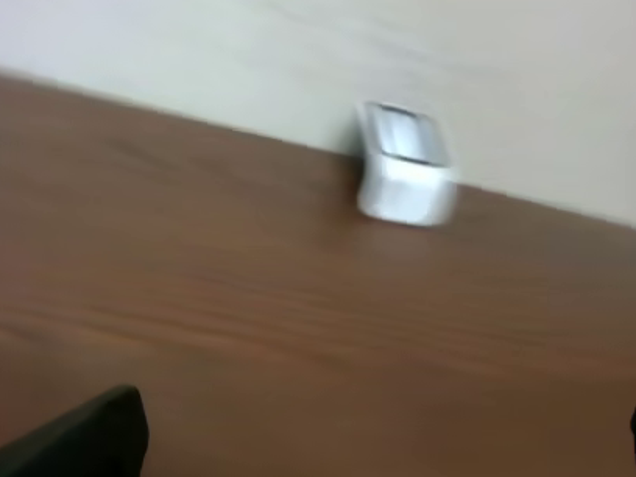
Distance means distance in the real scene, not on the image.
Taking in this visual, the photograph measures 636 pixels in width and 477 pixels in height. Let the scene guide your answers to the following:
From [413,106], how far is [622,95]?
0.314 meters

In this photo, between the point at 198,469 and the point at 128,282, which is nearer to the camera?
the point at 198,469

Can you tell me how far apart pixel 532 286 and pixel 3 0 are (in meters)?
0.585

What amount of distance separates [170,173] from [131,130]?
8.0 centimetres

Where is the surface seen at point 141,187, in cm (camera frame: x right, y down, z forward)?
(-14.3, -4.2, 43.6)

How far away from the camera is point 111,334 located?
12.21 inches

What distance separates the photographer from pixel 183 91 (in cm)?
58.1

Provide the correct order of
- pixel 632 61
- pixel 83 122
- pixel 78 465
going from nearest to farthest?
pixel 78 465
pixel 83 122
pixel 632 61

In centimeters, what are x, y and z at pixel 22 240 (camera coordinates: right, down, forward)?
(-18.7, 0.1, 34.9)

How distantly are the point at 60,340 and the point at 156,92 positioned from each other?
0.356 meters

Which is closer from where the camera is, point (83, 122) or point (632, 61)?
point (83, 122)

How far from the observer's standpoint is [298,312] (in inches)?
14.62

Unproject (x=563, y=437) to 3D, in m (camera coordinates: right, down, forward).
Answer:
(0.178, 0.145, 0.346)

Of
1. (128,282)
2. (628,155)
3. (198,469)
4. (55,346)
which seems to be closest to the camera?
(198,469)

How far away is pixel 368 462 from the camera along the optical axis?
0.287m

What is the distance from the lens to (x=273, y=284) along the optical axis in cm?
38.9

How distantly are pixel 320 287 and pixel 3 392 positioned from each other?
209 mm

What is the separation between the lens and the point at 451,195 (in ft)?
2.092

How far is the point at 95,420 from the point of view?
0.090 metres

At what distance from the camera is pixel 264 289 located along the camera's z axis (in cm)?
38.1

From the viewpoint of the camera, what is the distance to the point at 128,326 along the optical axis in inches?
12.50

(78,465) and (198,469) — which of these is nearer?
(78,465)

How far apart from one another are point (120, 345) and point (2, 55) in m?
0.387
